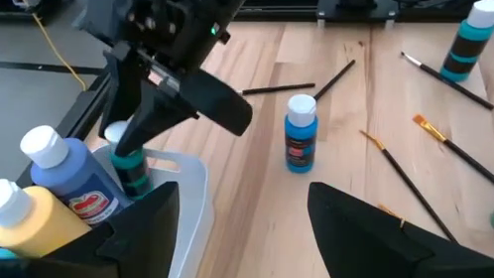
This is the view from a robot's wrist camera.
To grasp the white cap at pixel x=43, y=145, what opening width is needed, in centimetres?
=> 3 cm
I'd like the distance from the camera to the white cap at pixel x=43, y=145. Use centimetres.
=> 25 cm
